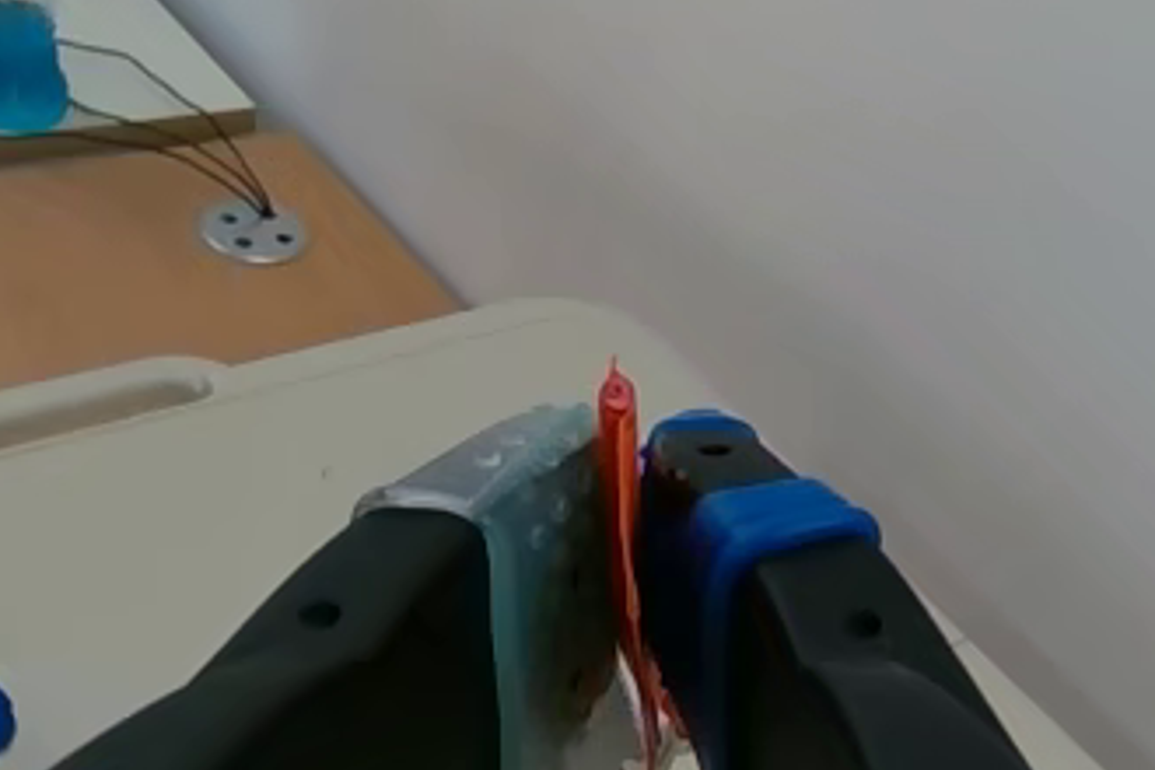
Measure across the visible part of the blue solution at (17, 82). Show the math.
True span ≈ 9.6 cm
Edges: (17, 1), (17, 131)
Span in pixels = 131 - 1 = 130 px
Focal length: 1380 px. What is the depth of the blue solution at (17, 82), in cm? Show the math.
Depth = focal length × true span / span in pixels = 1380 × 9.6 / 130 = 101.9 cm
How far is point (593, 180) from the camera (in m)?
0.90
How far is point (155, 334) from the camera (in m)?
0.91
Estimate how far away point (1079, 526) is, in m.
0.72
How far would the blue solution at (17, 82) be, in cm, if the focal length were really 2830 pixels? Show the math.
Depth = focal length × true span / span in pixels = 2830 × 9.6 / 130 = 209.0 cm
